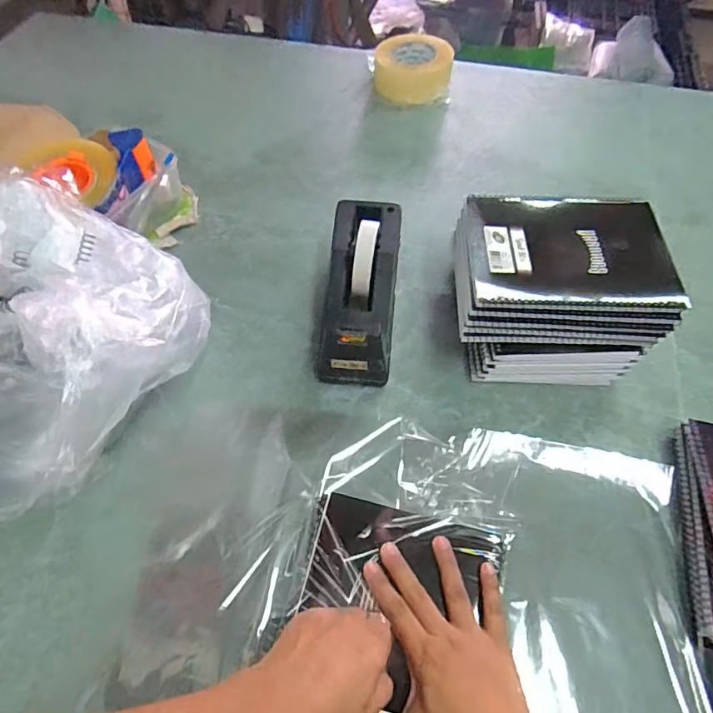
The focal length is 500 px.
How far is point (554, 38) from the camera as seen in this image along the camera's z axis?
2.04 meters

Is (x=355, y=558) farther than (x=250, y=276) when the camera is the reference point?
No

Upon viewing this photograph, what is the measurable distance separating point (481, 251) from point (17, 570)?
21.22 inches

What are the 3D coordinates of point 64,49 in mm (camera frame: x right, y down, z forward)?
(-586, -616, 1009)

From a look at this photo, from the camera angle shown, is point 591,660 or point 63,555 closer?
point 591,660

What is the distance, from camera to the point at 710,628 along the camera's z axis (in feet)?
1.32

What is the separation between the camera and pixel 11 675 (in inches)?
16.57

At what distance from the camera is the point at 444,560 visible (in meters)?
0.40

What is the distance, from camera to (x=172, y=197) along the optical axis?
0.71 metres

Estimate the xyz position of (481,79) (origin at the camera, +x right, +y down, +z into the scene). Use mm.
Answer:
(235, -520, 944)

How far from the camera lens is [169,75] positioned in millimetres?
967

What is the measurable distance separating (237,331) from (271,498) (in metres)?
0.22

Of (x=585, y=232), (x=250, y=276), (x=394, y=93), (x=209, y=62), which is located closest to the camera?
(x=585, y=232)

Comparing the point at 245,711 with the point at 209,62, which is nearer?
the point at 245,711

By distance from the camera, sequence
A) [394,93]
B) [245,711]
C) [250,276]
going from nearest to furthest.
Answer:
[245,711] → [250,276] → [394,93]

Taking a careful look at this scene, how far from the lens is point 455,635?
14.11 inches

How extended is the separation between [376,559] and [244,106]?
0.82 m

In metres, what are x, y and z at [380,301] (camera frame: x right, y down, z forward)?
(0.026, -0.060, 0.542)

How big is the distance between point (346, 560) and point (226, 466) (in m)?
0.17

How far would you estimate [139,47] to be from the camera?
101.8 centimetres

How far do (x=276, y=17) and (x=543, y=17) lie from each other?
4.743 ft

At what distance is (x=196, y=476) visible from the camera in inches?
20.05

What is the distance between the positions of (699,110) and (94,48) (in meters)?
1.16
